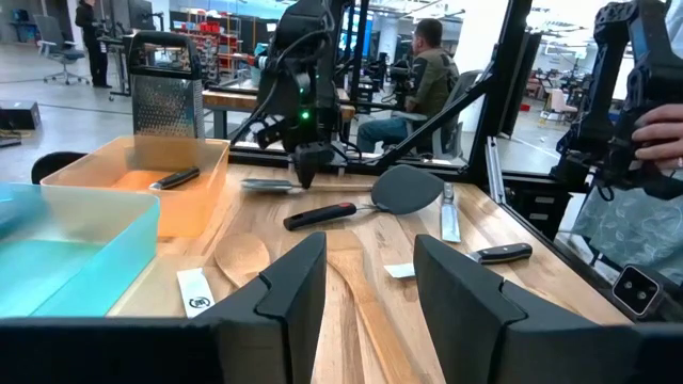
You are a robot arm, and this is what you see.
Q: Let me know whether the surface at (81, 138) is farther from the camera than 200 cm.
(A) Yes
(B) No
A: A
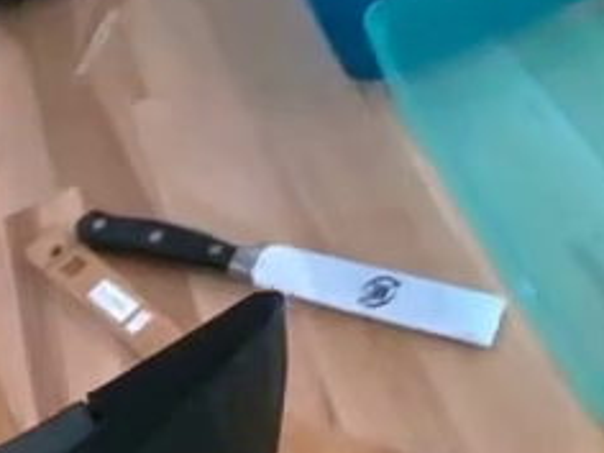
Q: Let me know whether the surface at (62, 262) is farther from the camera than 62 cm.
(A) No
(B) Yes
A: A
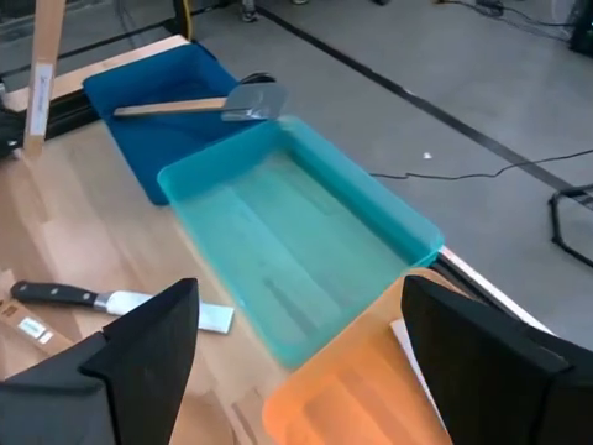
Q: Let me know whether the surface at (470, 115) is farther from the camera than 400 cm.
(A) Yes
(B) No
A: B
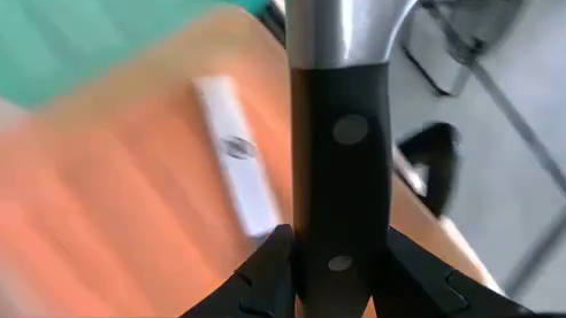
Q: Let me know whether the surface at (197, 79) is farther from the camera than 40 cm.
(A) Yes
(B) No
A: B
